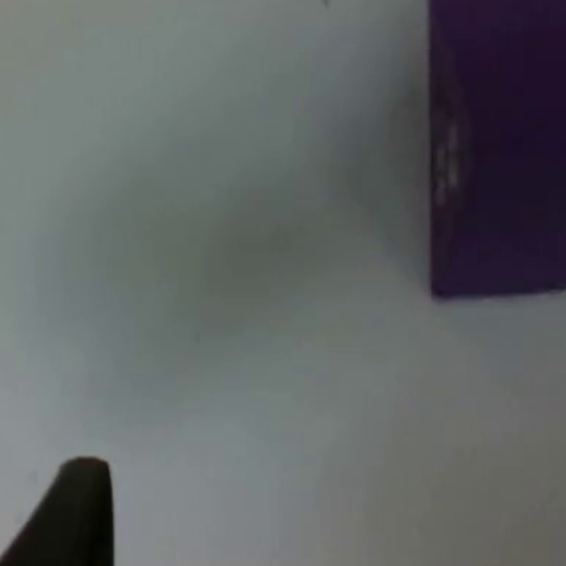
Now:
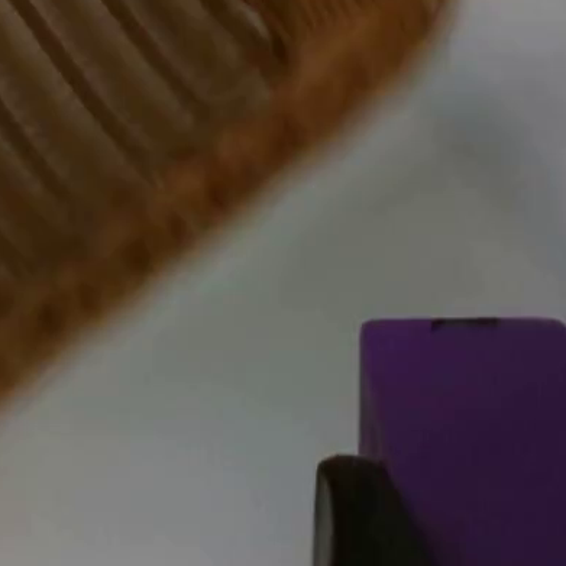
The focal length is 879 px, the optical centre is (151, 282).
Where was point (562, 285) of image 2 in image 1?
out of view
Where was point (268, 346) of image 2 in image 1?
out of view
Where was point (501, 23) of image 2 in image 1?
out of view
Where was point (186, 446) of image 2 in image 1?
out of view
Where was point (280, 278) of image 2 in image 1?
out of view
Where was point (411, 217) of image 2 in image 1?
out of view
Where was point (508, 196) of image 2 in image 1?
out of view
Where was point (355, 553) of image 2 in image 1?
on the gripper
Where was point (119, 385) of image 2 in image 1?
out of view
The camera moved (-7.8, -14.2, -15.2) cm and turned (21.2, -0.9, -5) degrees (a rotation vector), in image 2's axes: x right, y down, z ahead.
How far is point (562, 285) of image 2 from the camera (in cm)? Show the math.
Same point in image 1: out of view, so can't triangulate
Depth ≈ 37.9 cm
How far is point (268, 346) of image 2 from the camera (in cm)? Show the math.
Same point in image 1: out of view, so can't triangulate
Depth ≈ 37.3 cm
